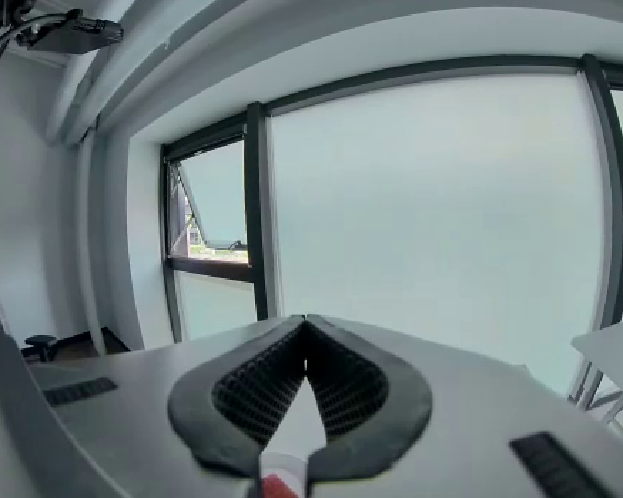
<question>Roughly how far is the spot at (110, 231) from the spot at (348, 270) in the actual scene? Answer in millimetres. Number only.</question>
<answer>1789</answer>
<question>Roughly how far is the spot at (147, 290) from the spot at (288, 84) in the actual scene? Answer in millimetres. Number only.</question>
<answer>1580</answer>
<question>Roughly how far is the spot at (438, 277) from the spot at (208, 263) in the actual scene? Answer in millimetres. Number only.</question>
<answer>1181</answer>
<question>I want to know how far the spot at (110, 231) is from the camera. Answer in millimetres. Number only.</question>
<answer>1324</answer>
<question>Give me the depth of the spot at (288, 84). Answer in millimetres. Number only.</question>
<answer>753</answer>
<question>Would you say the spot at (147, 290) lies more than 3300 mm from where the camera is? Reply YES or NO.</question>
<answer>NO</answer>
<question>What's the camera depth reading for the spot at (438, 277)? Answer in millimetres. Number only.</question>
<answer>825</answer>
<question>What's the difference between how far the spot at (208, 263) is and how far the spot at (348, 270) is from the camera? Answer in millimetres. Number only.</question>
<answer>240</answer>
